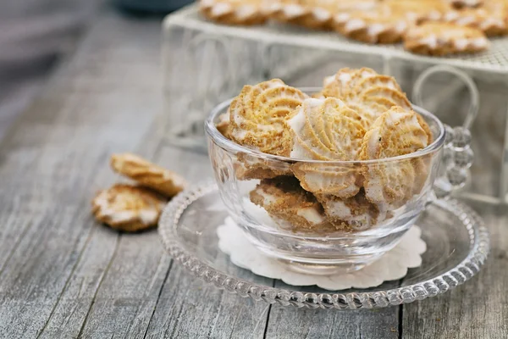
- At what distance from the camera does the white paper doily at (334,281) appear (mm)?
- approx. 502 millimeters
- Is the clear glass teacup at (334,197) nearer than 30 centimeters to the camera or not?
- nope
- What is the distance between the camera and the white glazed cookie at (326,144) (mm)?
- approx. 472 millimeters
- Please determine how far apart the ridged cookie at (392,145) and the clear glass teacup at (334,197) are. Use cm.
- approx. 3.4 centimeters
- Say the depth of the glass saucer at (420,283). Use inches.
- approx. 19.3 inches
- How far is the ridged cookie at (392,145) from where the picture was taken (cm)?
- approx. 47.5 centimeters
